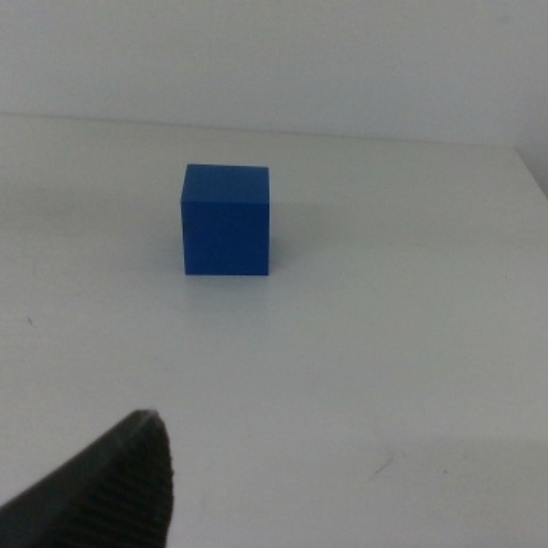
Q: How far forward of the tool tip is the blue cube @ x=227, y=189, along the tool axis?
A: The blue cube @ x=227, y=189 is 312 mm ahead.
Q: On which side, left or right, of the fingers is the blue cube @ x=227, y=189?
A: Pretty sure it's left.
